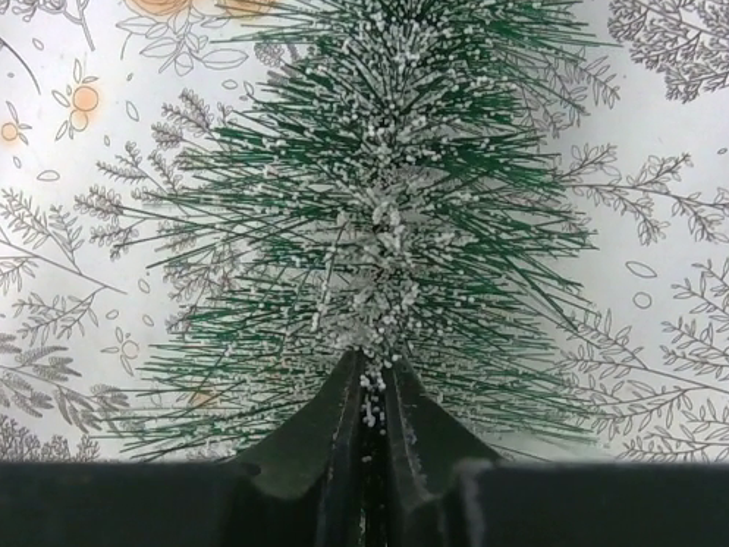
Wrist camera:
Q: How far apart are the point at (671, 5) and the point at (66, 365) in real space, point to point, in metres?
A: Around 0.290 m.
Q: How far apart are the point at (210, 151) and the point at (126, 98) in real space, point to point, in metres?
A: Around 0.047 m.
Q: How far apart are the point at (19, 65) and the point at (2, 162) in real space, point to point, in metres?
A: Around 0.045 m.
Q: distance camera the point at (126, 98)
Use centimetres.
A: Around 25.5 cm.
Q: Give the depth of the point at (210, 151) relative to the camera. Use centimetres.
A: Around 24.6 cm.
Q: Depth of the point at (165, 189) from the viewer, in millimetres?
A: Around 251 mm.
